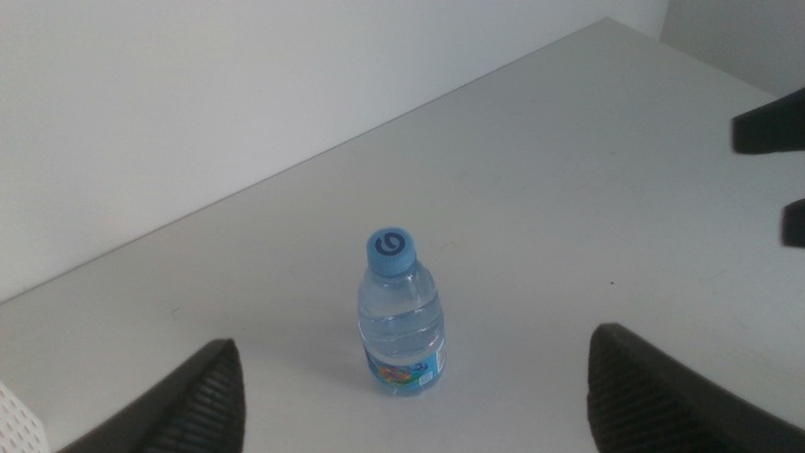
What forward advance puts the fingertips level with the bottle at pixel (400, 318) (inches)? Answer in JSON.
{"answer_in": 9.6}
